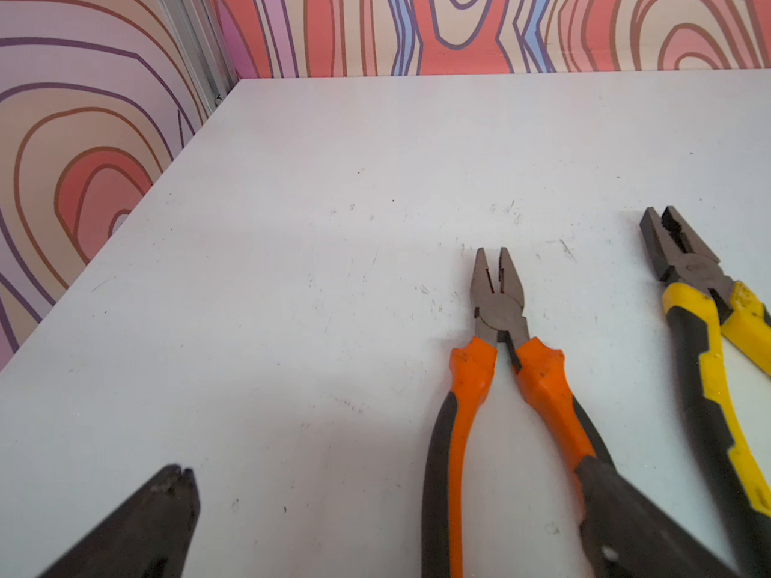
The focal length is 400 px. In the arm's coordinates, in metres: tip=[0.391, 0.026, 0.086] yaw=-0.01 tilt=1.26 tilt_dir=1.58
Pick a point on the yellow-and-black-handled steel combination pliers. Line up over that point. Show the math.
Yellow-and-black-handled steel combination pliers: pixel (710, 304)
Where the gripper would land: (393, 561)
Error right in the image ≈ 0.148 m
Error up in the image ≈ 0.082 m
Image right, in the arm's axes = (cos(yaw), sin(yaw)) = (cos(-0.01), sin(-0.01)) = (1.000, -0.010)
Image up, in the arm's axes = (-sin(yaw), cos(yaw)) = (0.010, 1.000)
Move = error right × image right + error up × image up = 0.148 × (1.000, -0.010) + 0.082 × (0.010, 1.000) = (0.149, 0.081) m
New position = tip + move = (0.391, 0.026) + (0.149, 0.081) = (0.540, 0.107) m
Length of the move = √(0.149² + 0.081²) = 0.170 m
Lined up before the move (within 0.02 m)? 0.170 ≥ 0.02, so no
